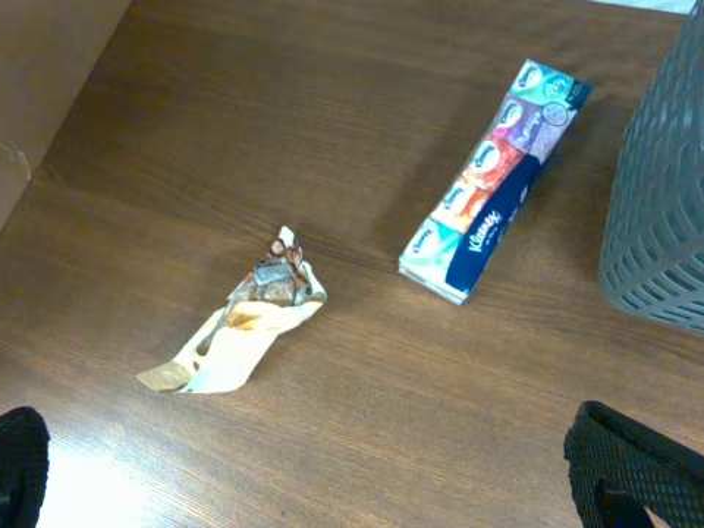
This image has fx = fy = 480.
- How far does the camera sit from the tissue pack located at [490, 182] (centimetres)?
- roughly 47.5 cm
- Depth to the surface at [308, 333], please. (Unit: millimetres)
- roughly 503 mm
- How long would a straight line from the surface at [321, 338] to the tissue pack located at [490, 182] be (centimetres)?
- roughly 23.2 cm
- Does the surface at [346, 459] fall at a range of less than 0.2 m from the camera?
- nope
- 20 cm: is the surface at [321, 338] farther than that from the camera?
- yep
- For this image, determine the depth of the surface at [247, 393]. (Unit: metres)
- roughly 0.488 m
